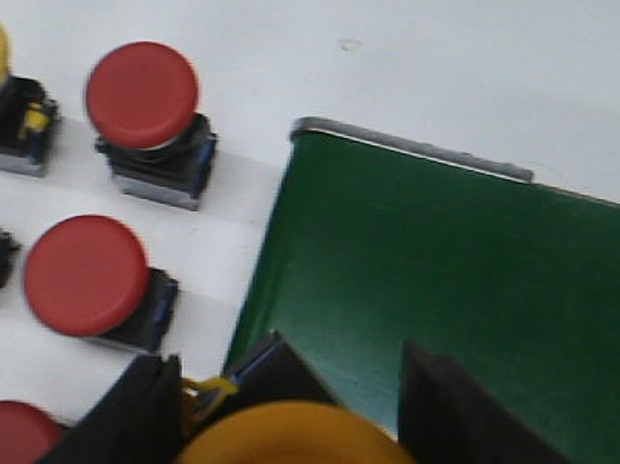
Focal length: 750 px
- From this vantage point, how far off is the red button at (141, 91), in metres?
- Approximately 0.245 m.
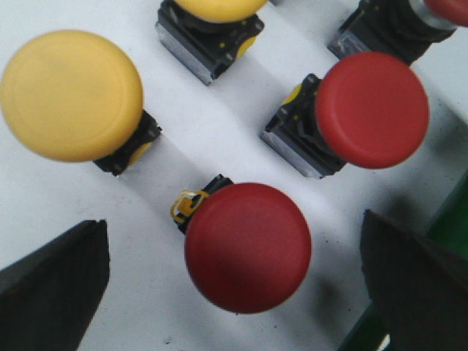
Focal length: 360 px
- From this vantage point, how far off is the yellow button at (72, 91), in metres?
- Approximately 0.099 m.
